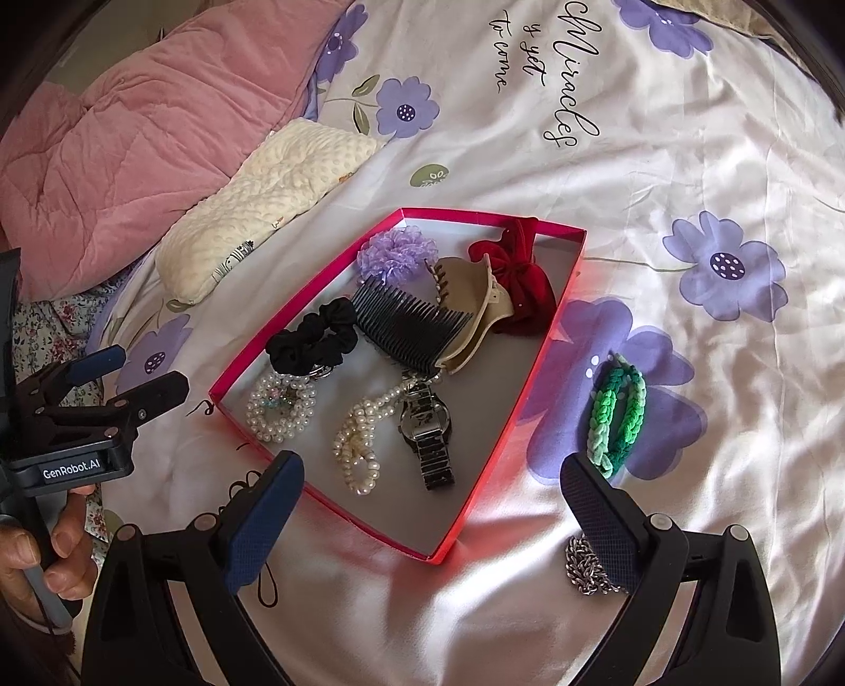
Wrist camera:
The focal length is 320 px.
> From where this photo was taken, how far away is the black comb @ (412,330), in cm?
22.0 cm
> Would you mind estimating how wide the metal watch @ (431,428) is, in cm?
2.7 cm
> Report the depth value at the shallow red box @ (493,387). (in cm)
20.1 cm
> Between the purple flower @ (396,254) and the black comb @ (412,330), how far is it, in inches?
3.7 in
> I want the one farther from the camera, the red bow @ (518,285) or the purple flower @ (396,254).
the purple flower
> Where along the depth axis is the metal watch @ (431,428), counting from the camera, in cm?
17.8 cm
